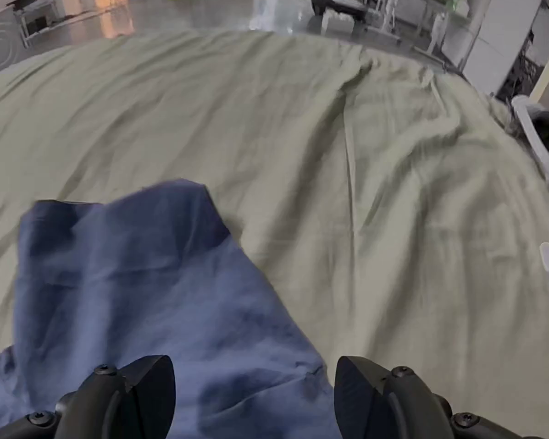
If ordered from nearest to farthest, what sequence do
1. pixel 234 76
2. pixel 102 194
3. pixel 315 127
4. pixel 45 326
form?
pixel 45 326, pixel 102 194, pixel 315 127, pixel 234 76

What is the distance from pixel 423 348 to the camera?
14.1cm

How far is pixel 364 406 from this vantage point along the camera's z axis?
0.247 feet

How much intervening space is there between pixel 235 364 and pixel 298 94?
11.72 inches

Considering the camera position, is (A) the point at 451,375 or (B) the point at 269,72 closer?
(A) the point at 451,375

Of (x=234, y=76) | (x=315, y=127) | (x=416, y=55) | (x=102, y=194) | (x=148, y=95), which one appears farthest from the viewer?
(x=416, y=55)

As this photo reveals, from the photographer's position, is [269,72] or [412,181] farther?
[269,72]

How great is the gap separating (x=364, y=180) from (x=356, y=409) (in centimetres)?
18.3

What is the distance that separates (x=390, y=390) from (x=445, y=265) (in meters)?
0.153

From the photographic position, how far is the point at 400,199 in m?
0.213

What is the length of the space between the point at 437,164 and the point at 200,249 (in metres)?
0.261

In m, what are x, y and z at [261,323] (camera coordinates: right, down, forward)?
(-0.007, 0.058, 0.138)

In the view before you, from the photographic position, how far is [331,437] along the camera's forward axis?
102 mm

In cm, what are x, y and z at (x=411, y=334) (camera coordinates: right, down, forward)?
(9.2, 7.3, 14.6)

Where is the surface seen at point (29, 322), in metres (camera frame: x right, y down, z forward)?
(-0.167, 0.065, 0.113)

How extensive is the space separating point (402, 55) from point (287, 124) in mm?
2911

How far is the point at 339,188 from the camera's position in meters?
0.212

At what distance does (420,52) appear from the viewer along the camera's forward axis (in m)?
2.509

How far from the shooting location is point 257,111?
0.269 m

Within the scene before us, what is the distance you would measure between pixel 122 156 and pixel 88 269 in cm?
11.7

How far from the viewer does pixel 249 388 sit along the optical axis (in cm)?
11.7

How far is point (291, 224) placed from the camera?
0.607ft
